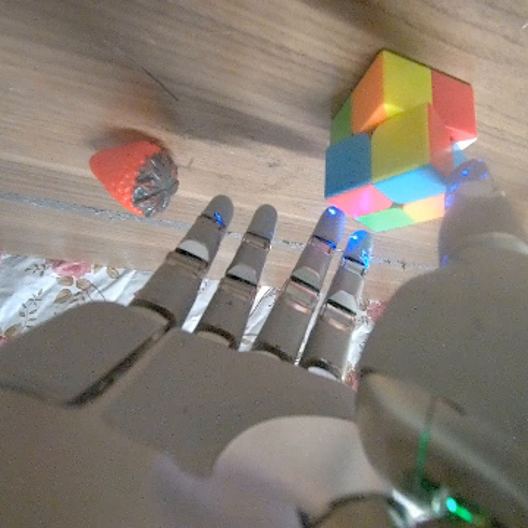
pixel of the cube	(402, 140)
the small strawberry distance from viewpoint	7.2 inches
